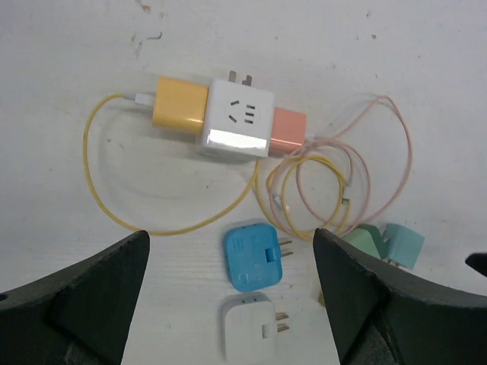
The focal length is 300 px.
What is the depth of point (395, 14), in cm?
36.4
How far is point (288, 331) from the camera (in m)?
0.33
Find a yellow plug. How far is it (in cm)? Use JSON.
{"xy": [179, 106], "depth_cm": 24.4}
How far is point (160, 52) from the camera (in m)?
0.29
